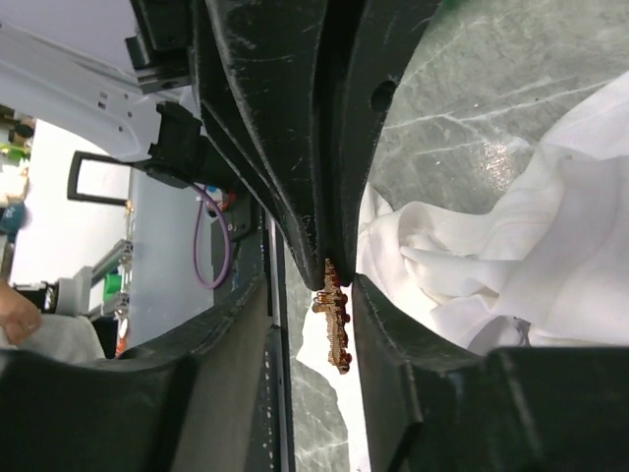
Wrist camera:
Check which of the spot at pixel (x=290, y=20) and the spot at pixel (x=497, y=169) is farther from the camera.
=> spot at pixel (x=497, y=169)
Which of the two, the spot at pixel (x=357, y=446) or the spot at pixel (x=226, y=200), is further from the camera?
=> spot at pixel (x=226, y=200)
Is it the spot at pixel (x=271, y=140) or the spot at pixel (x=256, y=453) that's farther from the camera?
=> spot at pixel (x=256, y=453)
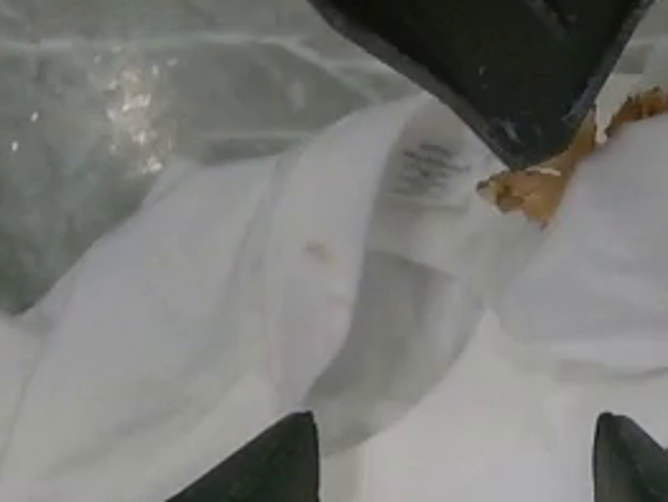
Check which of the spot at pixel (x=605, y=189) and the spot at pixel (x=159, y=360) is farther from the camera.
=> spot at pixel (x=159, y=360)
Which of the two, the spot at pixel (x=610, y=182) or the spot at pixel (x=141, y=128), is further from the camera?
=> spot at pixel (x=141, y=128)
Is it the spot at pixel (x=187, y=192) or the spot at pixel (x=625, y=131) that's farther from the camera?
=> spot at pixel (x=187, y=192)
